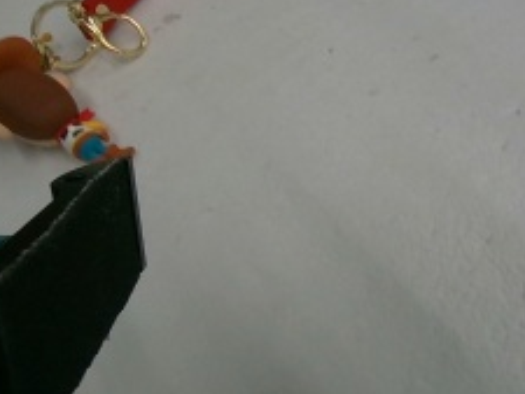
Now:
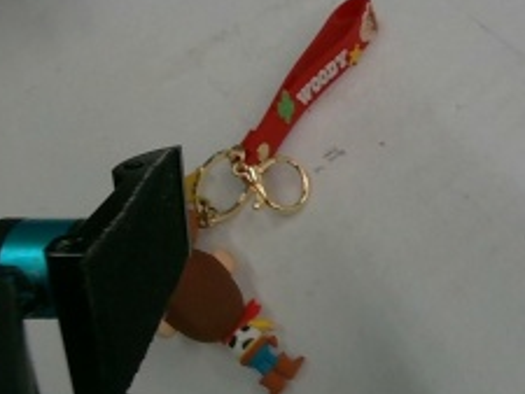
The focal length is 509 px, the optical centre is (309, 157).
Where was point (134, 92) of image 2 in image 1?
out of view
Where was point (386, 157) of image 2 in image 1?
[215, 14]
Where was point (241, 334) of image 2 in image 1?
[74, 128]
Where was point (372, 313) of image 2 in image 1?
[197, 113]
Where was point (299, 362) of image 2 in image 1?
[130, 150]
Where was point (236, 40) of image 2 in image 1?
out of view
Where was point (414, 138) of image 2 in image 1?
[239, 0]
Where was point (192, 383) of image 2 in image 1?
[32, 182]
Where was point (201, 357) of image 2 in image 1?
[42, 164]
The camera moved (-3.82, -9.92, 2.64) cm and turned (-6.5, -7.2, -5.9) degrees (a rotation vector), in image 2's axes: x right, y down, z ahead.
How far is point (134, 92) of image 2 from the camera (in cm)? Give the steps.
Same point in image 1: out of view, so can't triangulate
Depth by eye ≈ 25.0 cm
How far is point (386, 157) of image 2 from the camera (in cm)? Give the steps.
Same point in image 1: (215, 14)
Lens distortion: small
Corrected for the turn = (215, 14) rotated by (6.5, 7.2, 5.9) degrees = (296, -54)
Disparity in y = -54 − 157 = -211 px
Pixels from centre = -54 − 157 = -211 px
Depth = (focal length × move down − pixels from centre × move ahead) / disparity = (509 × (-9.92) − (-211) × 2.64) / (-211) = (-5049.28 − (-557.04)) / (-211) = -4492.24 / (-211) = 21.3 cm
